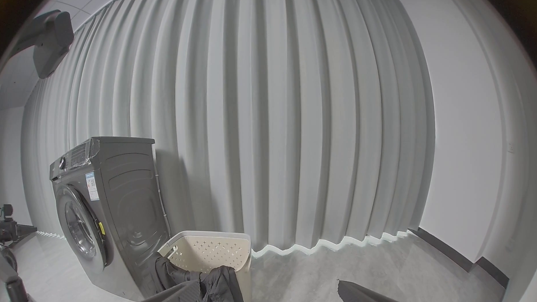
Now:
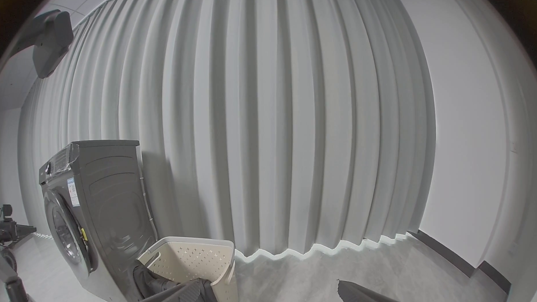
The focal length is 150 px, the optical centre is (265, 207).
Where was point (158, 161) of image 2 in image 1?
[171, 159]
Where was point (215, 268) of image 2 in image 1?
[230, 260]
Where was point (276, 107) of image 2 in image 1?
[286, 110]
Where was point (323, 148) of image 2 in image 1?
[329, 149]
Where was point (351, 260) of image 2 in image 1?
[354, 255]
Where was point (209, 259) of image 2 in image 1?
[224, 252]
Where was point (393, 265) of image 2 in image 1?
[394, 260]
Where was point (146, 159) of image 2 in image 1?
[159, 157]
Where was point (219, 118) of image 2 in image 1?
[232, 119]
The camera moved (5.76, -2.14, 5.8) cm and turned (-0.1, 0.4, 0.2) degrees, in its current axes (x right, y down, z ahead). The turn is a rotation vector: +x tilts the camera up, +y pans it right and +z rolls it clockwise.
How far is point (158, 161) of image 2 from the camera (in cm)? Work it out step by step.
In image 1: (171, 159)
Lens distortion: too large to triangulate
Depth ≈ 81.5 cm
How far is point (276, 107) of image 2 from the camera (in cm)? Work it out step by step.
In image 1: (286, 110)
Lens distortion: too large to triangulate
Depth ≈ 72.5 cm
